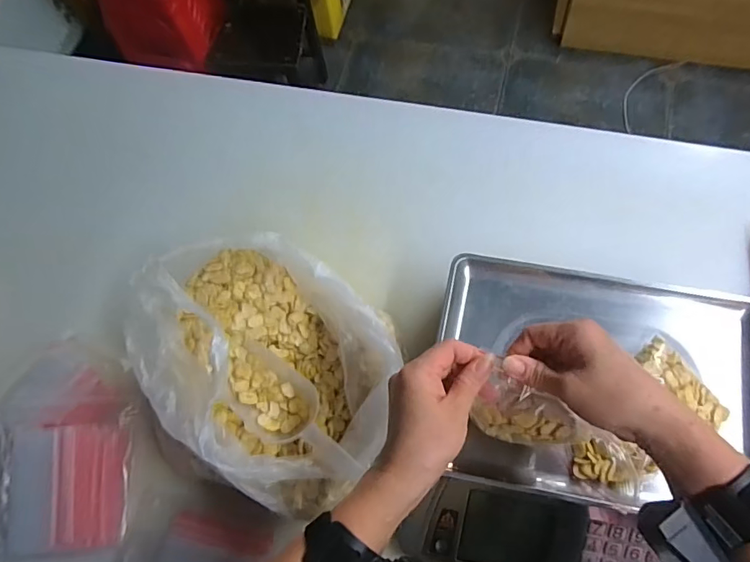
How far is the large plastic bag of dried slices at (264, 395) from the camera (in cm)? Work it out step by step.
Opposite edges: (143, 269), (367, 470)
True span ≈ 32.8 cm
Span in the image = √((367 − 143)² + (470 − 269)²) = 301 px
Focal length ≈ 470 px
Distance = focal length × true span / span in the image = 470 × 32.8 / 301 = 51.2 cm
